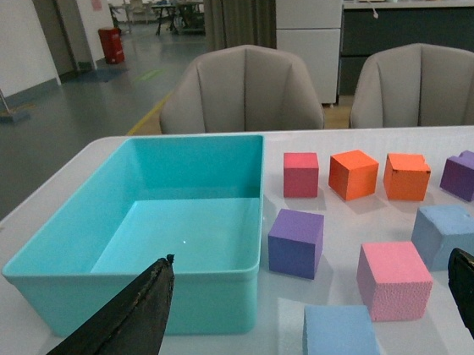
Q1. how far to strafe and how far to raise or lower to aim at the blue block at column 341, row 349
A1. Aligning the claw with the blue block at column 341, row 349 in the gripper's own frame takes 5.1 centimetres right and 19.3 centimetres down.

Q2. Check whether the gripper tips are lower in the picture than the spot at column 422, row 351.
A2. Nope.

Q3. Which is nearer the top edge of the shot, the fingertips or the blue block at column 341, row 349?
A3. The fingertips are closer to the top edge than the blue block at column 341, row 349.

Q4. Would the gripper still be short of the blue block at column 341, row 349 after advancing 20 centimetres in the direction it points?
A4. Nope.

